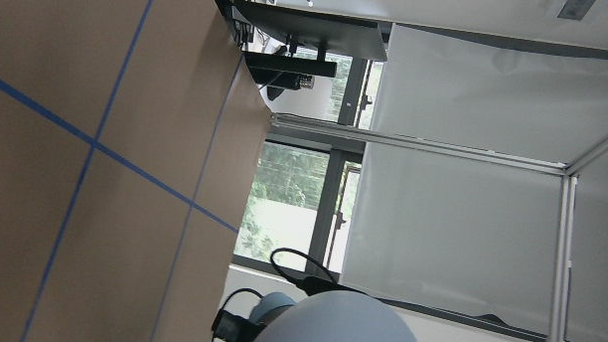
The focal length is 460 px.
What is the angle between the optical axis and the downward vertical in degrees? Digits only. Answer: 78
